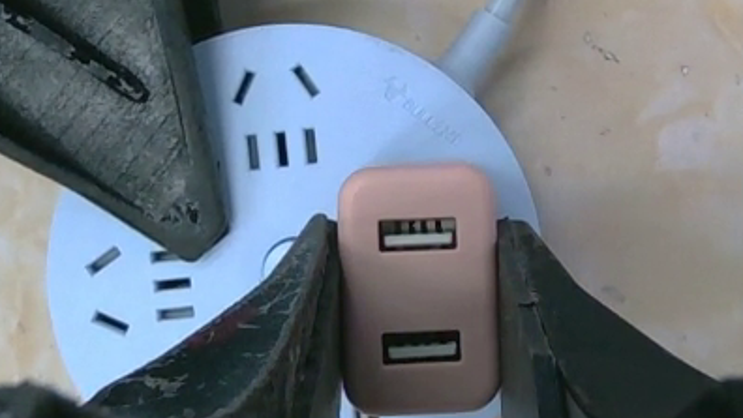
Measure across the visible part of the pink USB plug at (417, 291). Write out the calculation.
True size ~ 3.9 cm
Edge pixels: (416, 166), (419, 413)
Apparent size = sqrt((419 - 416)**2 + (413 - 166)**2) = 247 px
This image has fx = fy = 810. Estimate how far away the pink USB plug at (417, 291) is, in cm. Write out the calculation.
Depth = focal length * true size / apparent size = 810 * 3.9 / 247 = 12.8 cm
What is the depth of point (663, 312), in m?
0.20
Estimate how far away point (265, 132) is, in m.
0.17
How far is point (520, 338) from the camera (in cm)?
9.3
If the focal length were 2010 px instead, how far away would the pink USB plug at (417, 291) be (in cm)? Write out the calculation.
Depth = focal length * true size / apparent size = 2010 * 3.9 / 247 = 31.7 cm
